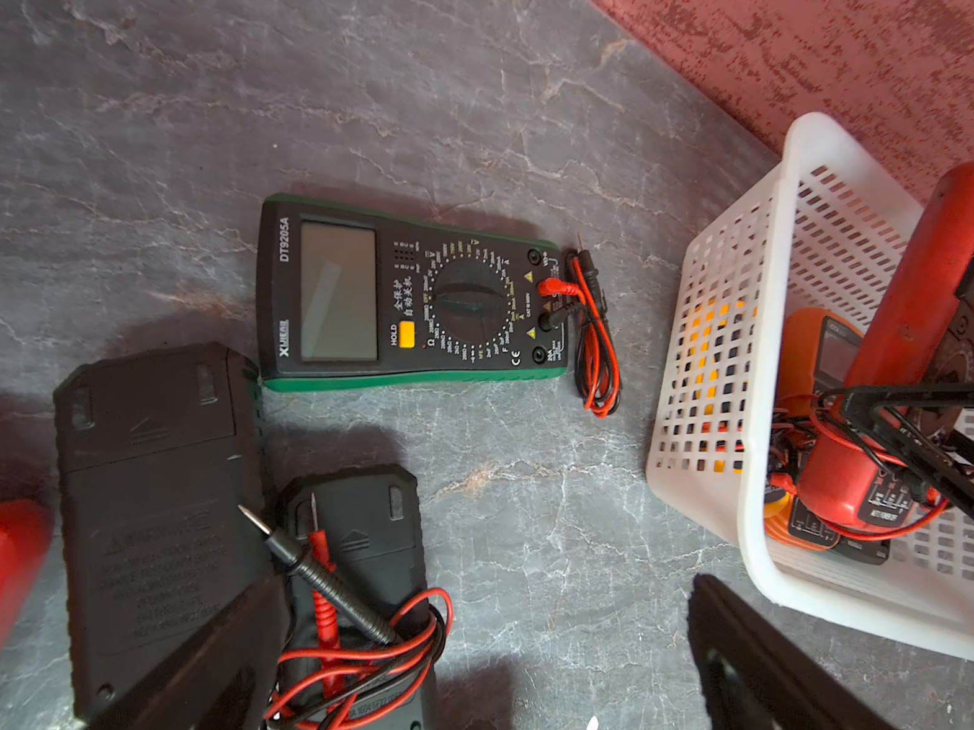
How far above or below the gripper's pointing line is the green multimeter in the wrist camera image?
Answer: 20 mm up
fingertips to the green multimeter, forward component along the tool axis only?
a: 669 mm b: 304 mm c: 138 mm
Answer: c: 138 mm
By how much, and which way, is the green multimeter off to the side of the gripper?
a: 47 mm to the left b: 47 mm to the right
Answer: a: 47 mm to the left
